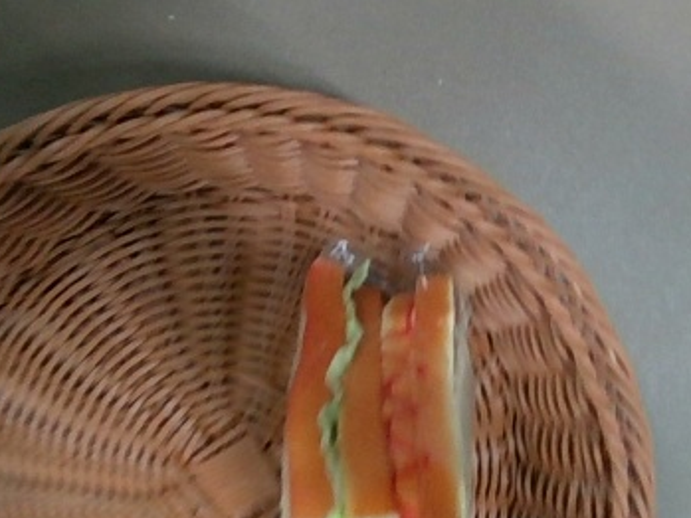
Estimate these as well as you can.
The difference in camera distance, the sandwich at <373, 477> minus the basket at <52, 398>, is -68 millimetres.
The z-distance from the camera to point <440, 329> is 236 millimetres.
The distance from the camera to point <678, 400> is 301 millimetres.
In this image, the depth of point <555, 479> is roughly 276 millimetres.
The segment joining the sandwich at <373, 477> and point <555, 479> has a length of 91 millimetres.
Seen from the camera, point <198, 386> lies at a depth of 282 millimetres.
